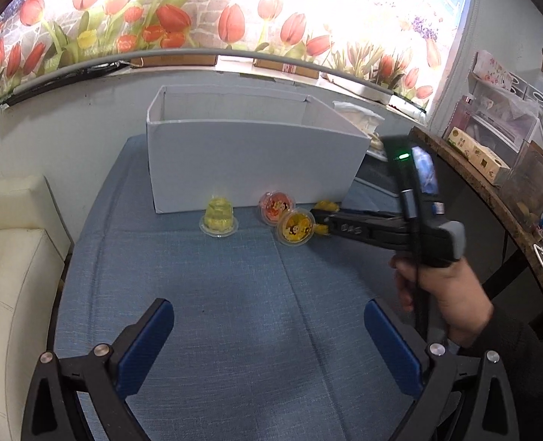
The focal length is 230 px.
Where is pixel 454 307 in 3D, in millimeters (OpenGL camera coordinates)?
(161, -74, -145)

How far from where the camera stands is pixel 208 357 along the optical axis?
0.534ft

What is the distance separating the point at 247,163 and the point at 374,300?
0.207m

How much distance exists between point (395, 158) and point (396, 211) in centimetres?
26.0

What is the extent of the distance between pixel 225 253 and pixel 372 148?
1.173ft

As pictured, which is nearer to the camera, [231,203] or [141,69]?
[231,203]

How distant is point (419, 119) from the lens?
685 mm

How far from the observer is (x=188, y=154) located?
0.227 m

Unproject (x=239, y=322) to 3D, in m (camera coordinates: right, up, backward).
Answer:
(-0.029, -0.092, -0.193)

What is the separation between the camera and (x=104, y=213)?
24.5cm

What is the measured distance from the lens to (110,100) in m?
0.413

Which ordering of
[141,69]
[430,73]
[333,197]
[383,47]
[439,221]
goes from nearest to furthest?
[439,221], [333,197], [141,69], [383,47], [430,73]

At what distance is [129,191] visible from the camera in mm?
283

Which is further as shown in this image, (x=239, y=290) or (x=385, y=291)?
(x=385, y=291)

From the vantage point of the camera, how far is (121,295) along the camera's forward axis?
17.9cm

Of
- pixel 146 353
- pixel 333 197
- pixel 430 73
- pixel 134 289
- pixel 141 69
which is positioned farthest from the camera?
pixel 430 73

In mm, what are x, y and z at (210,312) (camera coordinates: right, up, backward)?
(-56, -83, -194)

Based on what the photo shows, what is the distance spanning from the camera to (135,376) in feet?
0.197

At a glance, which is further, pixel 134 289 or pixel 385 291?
pixel 385 291

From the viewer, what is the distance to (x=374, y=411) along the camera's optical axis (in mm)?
143

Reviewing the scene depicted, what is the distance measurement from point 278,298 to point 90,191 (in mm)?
687

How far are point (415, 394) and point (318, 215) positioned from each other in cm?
23.4

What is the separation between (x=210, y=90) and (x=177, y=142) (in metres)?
0.207
